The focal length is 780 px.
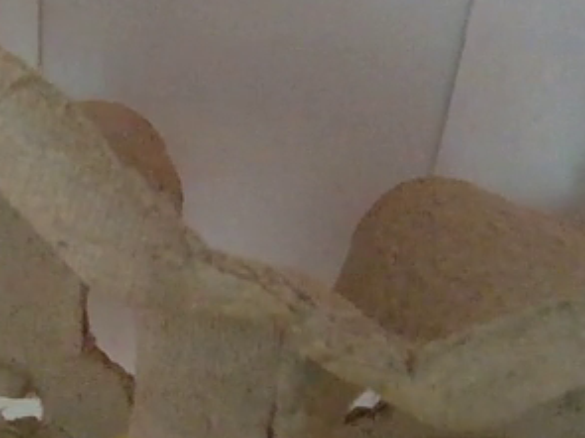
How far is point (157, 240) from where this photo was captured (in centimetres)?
6.1

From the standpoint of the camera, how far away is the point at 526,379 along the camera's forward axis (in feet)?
0.216

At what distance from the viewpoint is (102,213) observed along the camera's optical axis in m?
0.060

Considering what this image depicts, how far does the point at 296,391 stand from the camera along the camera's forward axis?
6.5 centimetres

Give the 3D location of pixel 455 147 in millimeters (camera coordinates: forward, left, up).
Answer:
(128, -26, 12)

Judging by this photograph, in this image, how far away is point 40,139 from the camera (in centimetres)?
5.8

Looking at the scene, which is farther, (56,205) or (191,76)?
(191,76)

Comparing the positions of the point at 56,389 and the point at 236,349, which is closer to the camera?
the point at 236,349

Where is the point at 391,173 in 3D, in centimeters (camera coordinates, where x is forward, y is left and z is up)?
(12.9, -1.6, 0.8)

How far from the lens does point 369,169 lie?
12.9cm

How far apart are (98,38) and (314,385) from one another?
7.2 centimetres

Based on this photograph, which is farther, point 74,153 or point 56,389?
point 56,389

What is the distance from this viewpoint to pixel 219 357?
0.065 metres

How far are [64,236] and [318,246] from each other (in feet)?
0.254

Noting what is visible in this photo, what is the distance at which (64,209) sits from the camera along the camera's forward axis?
60 millimetres

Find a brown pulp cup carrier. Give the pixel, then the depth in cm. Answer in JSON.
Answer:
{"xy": [229, 339], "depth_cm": 6.5}

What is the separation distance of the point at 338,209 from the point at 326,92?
0.021 metres
